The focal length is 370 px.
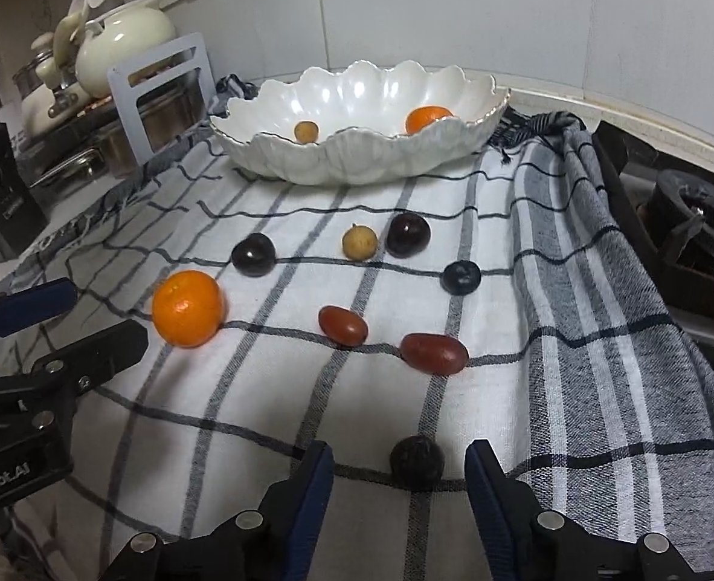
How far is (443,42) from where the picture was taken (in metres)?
0.393

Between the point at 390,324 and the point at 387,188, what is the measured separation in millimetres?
148

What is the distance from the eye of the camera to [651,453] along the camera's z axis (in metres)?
0.111

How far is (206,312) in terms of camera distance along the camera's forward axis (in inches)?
7.70

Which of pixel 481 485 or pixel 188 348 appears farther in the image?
pixel 188 348

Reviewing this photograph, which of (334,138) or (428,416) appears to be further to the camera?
(334,138)

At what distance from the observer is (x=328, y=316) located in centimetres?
19.2

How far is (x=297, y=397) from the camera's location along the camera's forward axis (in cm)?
17.3

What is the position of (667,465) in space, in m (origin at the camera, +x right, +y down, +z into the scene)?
(0.134, 0.071, 0.106)

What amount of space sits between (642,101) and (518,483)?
513mm

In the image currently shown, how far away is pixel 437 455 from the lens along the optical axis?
132 mm

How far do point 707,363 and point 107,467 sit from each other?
0.322 metres

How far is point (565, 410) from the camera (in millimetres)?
132

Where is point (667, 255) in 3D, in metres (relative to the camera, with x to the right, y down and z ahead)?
(0.158, -0.026, 0.143)

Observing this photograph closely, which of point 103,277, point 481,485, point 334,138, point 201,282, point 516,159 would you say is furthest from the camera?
point 516,159

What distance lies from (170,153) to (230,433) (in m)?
0.397

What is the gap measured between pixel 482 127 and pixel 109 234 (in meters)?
0.364

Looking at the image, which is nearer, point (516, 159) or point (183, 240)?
point (183, 240)

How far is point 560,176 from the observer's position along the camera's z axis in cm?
28.8

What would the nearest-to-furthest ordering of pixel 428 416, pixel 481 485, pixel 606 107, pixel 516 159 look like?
pixel 481 485 < pixel 428 416 < pixel 516 159 < pixel 606 107

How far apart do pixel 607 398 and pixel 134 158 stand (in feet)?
1.761

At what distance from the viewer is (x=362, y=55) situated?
1.439ft

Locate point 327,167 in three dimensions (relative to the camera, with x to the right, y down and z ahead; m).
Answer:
(-0.023, -0.090, 0.263)
